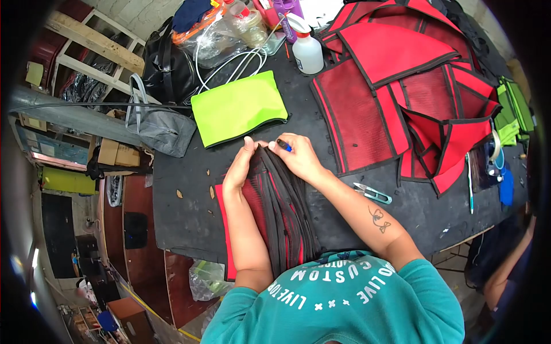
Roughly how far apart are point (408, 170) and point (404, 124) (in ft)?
0.42

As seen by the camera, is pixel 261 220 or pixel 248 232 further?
pixel 261 220

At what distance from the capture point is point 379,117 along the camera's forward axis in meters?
0.33

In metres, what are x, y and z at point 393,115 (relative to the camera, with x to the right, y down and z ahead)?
(0.258, -0.119, 0.299)

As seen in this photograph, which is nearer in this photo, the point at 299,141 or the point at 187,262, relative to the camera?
the point at 299,141

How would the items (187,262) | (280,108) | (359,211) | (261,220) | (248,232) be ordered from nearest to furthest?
(359,211) < (248,232) < (261,220) < (280,108) < (187,262)

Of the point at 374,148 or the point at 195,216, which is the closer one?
the point at 374,148

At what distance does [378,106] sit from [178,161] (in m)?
0.63

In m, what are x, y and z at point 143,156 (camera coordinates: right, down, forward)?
(-0.855, -0.100, 0.946)

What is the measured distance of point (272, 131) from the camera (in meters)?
0.47

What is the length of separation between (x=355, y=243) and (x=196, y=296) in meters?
1.04

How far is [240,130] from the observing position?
458mm

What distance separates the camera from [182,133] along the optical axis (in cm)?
50.7

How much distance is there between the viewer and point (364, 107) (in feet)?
1.16

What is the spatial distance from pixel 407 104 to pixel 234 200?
0.43 meters

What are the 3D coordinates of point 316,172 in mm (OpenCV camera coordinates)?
(79, 2, 309)

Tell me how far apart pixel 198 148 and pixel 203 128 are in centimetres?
10.5

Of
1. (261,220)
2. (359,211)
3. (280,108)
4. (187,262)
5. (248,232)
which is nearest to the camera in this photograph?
(359,211)

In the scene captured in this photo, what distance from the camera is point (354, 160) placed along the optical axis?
39.3cm

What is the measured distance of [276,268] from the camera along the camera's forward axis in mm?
337

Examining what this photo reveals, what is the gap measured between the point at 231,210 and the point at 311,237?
18.2 cm

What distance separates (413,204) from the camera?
1.075ft

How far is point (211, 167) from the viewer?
20.47 inches
